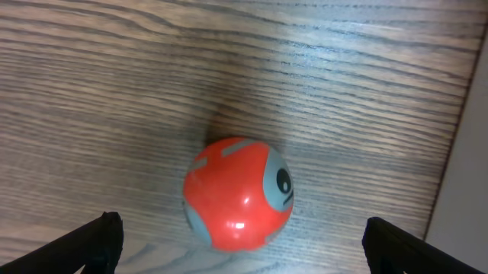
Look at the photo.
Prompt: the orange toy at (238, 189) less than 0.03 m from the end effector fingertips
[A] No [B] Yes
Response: B

